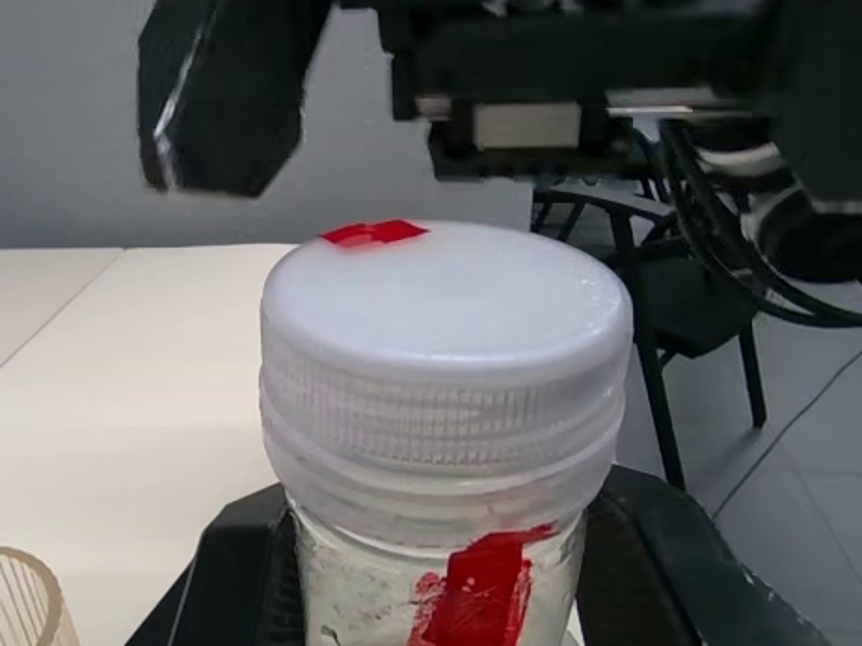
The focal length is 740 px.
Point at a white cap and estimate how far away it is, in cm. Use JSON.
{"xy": [445, 362], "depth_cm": 5.8}
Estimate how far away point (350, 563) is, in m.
0.071
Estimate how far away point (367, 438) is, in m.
0.062
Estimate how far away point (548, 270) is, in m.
0.073
